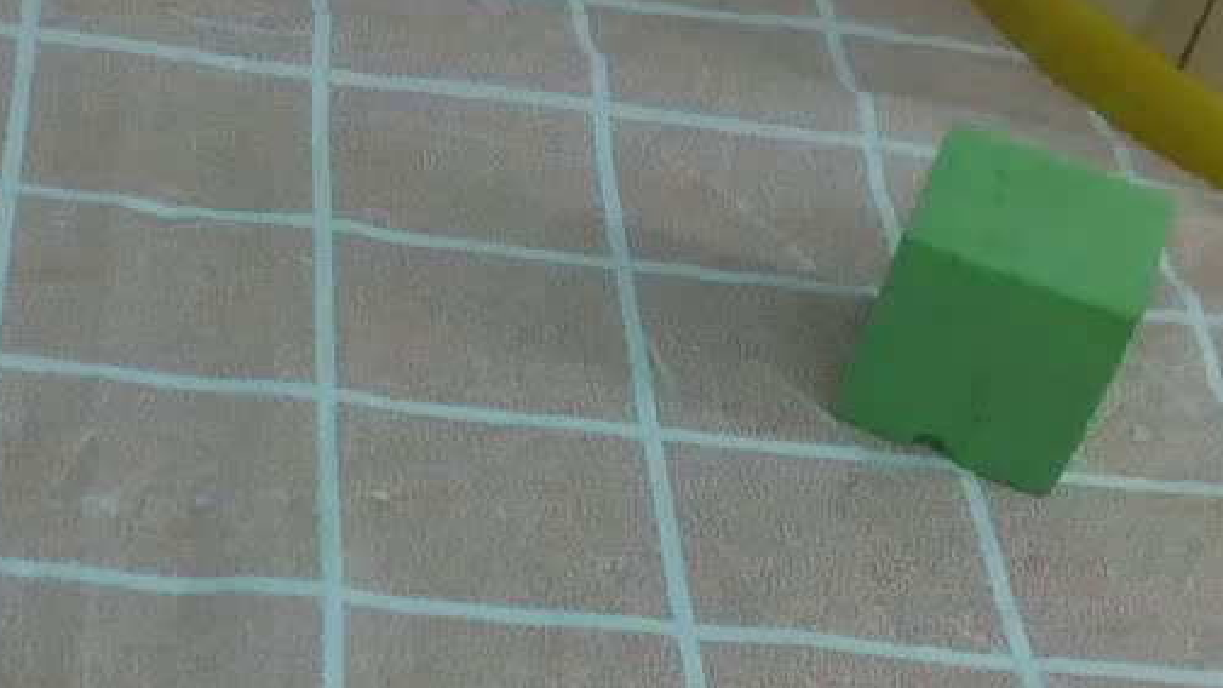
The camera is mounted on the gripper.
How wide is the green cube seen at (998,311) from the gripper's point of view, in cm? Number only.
3.5
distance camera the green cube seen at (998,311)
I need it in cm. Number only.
30.9
